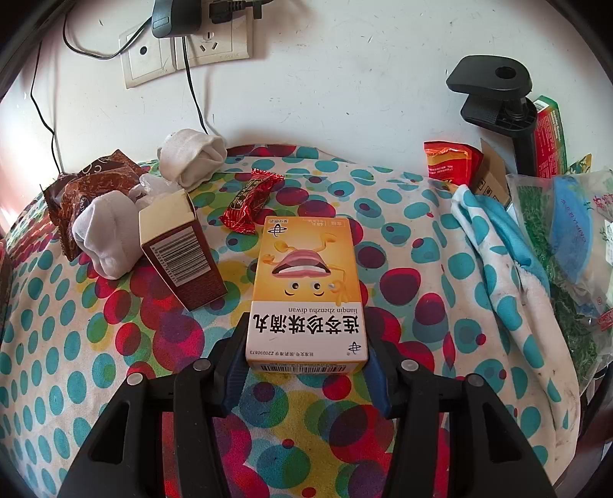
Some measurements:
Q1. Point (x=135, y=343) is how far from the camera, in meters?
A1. 0.112 m.

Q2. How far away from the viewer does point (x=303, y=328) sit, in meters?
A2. 0.096 m.

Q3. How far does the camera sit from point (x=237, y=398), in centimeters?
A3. 7.8 cm.

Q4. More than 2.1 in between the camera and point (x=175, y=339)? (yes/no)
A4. Yes.

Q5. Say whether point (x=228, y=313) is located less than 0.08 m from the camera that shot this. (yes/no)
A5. No.

